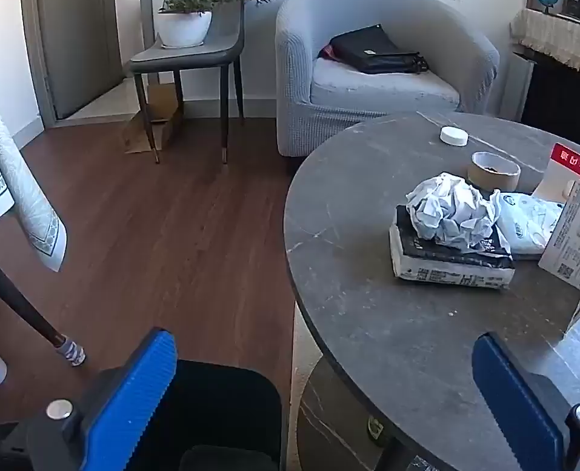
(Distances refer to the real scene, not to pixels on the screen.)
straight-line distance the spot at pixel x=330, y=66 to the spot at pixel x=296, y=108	10.4 inches.
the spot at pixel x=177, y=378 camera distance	17.9 inches.
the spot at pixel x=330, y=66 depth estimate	47.3 inches.
